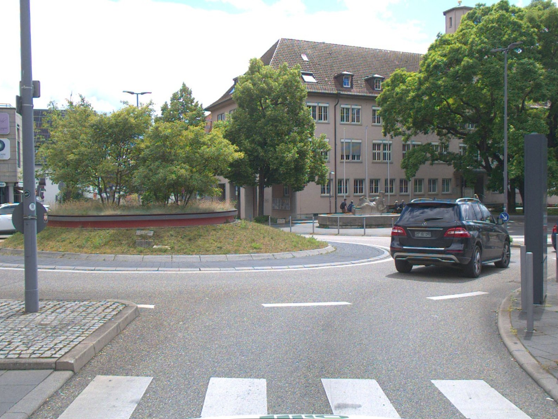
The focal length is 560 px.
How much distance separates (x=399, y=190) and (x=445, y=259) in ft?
157

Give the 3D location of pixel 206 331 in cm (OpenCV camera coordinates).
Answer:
(-89, 144, 697)

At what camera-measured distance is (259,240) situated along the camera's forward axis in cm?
1825

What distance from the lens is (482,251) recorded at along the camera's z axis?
13.1 m

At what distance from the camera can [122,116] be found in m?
19.1

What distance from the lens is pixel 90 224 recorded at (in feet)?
58.0

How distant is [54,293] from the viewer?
31.3 ft

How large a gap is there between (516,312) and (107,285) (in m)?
7.24

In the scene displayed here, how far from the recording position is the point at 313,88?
5468 centimetres

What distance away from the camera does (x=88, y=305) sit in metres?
7.62

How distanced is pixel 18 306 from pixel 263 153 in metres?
34.9

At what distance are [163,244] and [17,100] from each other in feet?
33.1

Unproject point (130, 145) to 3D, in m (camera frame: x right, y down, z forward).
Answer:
(-5.15, -2.13, 19.48)

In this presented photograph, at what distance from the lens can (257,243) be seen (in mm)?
17856

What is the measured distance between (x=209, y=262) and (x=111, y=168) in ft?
18.3

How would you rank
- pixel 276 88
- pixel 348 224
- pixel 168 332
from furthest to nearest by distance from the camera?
pixel 276 88 > pixel 348 224 > pixel 168 332

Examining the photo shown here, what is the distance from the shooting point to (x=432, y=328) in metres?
7.43

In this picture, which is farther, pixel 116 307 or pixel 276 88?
pixel 276 88

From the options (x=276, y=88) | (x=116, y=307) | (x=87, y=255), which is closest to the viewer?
(x=116, y=307)

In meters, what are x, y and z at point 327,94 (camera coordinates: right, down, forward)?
(4.73, -10.61, 54.31)

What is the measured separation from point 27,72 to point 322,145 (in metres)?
40.5

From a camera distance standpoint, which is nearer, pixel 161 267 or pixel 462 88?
pixel 161 267

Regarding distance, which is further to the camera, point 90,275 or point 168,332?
point 90,275
